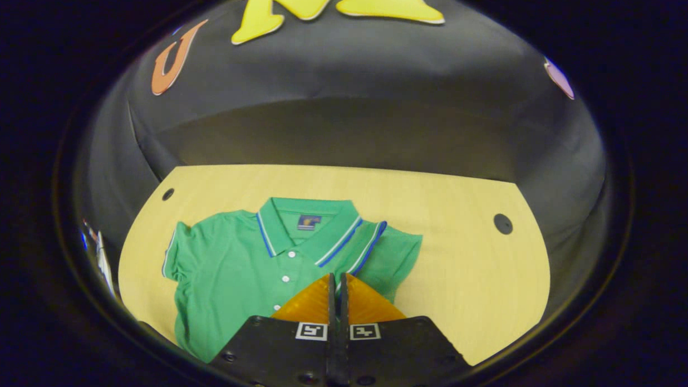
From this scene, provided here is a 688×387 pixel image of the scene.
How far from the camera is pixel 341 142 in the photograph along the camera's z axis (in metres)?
0.32

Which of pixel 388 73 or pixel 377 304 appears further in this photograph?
pixel 388 73

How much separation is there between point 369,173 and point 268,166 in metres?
0.24

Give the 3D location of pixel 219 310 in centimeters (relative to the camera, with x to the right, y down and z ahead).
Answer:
(-17.1, 18.2, 14.7)

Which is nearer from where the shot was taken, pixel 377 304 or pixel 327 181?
pixel 377 304

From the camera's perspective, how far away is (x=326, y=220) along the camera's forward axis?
10.61 inches

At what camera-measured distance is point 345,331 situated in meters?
0.06

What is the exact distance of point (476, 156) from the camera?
0.28 metres

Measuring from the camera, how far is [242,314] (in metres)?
0.15

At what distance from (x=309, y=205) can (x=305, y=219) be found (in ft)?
0.11

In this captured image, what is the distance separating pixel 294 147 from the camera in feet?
1.12

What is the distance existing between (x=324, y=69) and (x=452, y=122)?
217 millimetres

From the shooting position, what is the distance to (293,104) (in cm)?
24.9

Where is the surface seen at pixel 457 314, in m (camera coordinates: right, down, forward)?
(0.151, 0.178, 0.145)

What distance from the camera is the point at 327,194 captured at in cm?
32.4

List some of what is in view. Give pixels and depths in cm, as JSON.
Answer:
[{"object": "polo shirt", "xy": [234, 270], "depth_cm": 20.2}, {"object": "sleeve", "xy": [398, 254], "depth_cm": 22.0}, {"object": "wooden desk", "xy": [473, 259], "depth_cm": 20.5}]

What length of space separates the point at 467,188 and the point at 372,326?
0.37m

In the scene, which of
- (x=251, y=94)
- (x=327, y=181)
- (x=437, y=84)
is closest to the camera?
(x=437, y=84)
